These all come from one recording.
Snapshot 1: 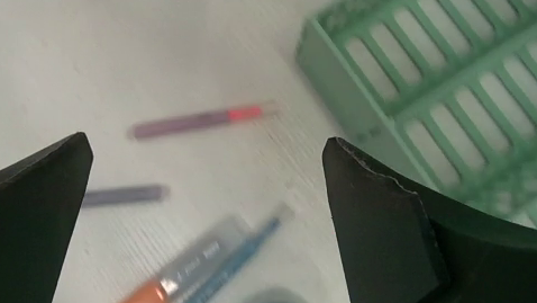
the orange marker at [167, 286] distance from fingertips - 21.5 cm
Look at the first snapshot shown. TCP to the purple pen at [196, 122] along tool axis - 12.5 cm
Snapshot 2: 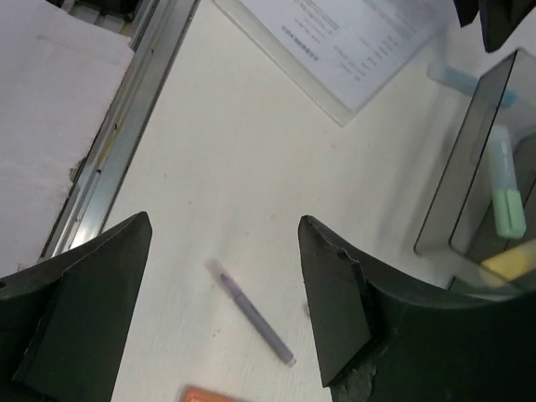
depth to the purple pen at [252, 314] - 34.3 cm
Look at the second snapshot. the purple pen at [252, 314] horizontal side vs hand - right
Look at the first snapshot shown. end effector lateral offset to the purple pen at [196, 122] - left: 1.7 cm
